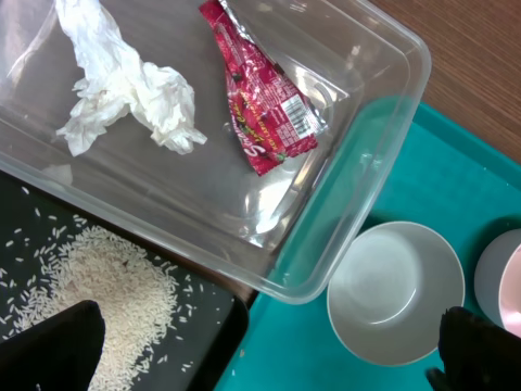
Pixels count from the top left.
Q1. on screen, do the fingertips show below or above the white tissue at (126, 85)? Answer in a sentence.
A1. The fingertips appear below the white tissue at (126, 85) in the shot.

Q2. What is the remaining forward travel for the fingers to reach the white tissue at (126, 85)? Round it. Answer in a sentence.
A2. Along the gripper's pointing direction, the white tissue at (126, 85) lies ahead of the fingertips by 18 cm.

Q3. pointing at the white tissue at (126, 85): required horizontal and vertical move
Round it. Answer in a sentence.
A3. Getting the TCP in line with the white tissue at (126, 85) takes 10 cm to the left and 4 cm up.

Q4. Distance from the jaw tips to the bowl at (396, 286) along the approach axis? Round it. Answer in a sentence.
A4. Measured along the approach axis, the fingertips are short of the bowl at (396, 286) by 19 cm.

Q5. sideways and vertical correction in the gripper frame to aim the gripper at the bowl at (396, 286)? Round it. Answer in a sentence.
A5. The sideways and vertical offset from the gripper's axis to the bowl at (396, 286) is 12 cm to the right and 15 cm down.

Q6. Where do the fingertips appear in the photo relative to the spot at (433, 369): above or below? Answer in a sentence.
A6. In the photo, the fingertips are above the spot at (433, 369).

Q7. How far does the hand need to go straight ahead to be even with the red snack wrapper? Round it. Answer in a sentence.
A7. The axial distance from the jaws to the red snack wrapper is 21 cm.

